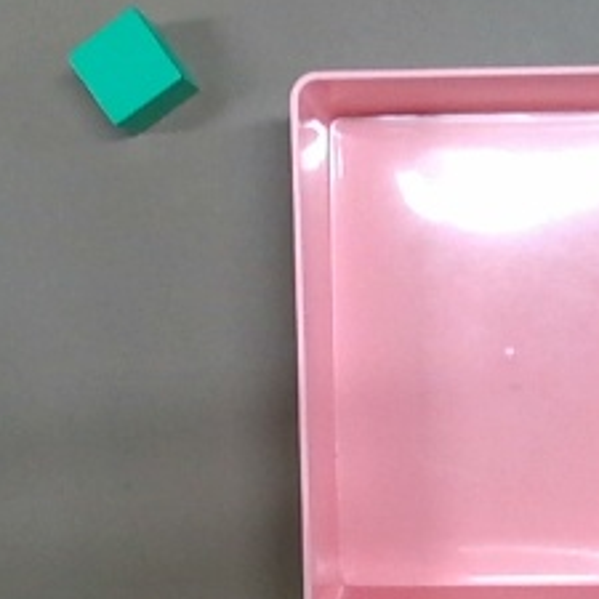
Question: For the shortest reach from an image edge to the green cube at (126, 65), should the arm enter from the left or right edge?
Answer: left

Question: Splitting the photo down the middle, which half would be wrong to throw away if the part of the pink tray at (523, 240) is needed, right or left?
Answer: right

